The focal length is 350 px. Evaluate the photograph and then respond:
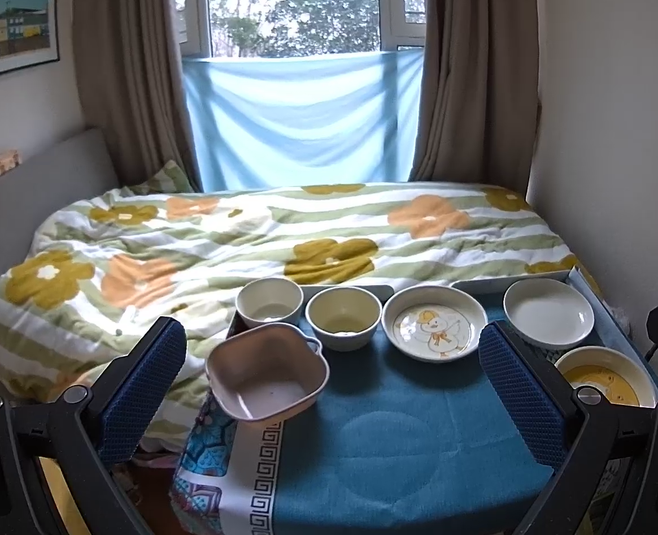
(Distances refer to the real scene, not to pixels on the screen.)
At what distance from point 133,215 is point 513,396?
4.713 feet

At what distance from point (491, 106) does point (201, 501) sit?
168.0 centimetres

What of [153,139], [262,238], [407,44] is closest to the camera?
[262,238]

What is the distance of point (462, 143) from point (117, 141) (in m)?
1.709

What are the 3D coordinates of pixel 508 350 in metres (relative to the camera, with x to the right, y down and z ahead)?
(0.056, 0.028, 0.098)

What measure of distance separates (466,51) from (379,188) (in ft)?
2.367

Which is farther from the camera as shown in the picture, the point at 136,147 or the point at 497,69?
the point at 136,147

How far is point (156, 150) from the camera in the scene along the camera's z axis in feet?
5.093

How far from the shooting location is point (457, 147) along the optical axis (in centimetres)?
144.6

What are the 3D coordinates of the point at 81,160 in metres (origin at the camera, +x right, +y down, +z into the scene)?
(-1.156, -0.453, 1.263)

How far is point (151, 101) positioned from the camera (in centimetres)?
138.8

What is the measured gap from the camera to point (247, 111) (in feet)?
5.092

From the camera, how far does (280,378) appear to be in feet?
1.648

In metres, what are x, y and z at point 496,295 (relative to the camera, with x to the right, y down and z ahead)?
(0.319, 0.061, 0.612)

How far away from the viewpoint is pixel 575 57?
87.2 centimetres

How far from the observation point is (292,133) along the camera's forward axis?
63.54 inches

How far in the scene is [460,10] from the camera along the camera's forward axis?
1.070 meters

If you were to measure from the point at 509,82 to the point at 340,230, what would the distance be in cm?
100.7

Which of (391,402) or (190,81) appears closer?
(391,402)

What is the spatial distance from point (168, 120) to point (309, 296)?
137.5 centimetres

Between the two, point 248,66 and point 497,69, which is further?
point 248,66

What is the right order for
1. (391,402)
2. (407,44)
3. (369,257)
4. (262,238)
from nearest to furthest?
(391,402) < (369,257) < (262,238) < (407,44)

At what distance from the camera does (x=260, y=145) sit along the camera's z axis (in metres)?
1.649
